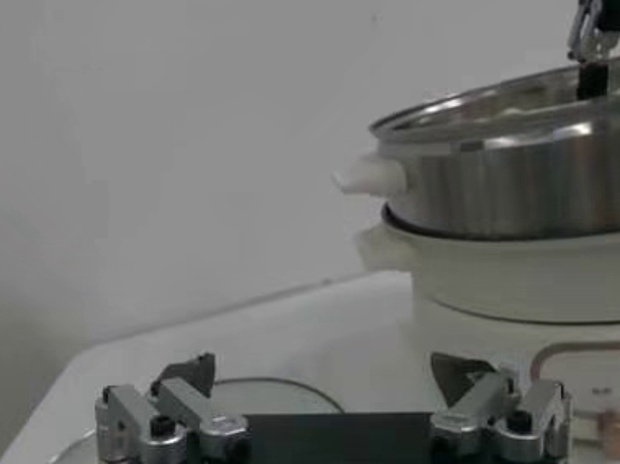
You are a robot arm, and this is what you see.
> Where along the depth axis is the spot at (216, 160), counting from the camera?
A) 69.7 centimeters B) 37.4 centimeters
A) 69.7 centimeters
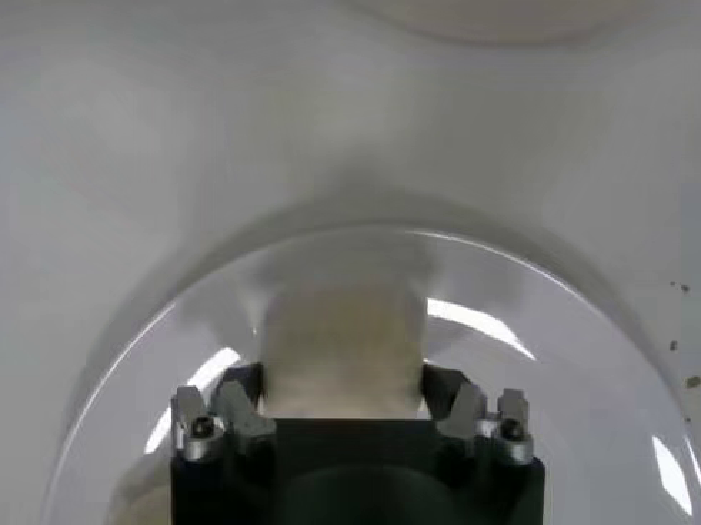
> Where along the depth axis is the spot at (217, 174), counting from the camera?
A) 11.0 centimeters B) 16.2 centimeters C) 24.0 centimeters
C) 24.0 centimeters
